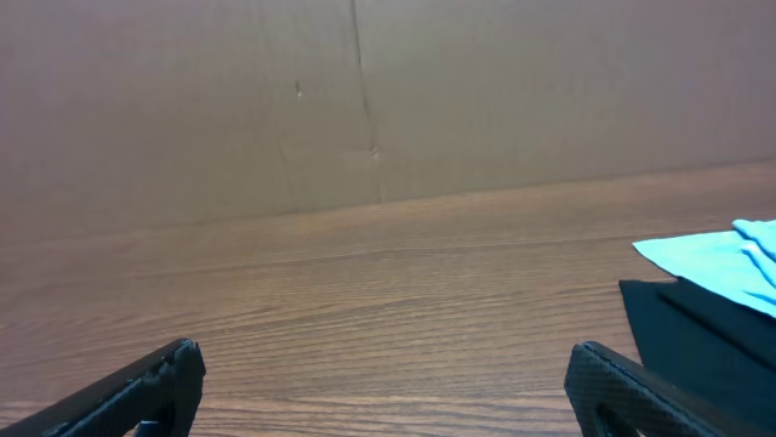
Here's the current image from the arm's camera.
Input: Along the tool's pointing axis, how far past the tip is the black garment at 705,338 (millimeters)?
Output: 164 mm
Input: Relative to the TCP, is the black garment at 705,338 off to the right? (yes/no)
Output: Yes
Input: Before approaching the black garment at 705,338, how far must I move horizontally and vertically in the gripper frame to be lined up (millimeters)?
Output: Right 245 mm, down 138 mm
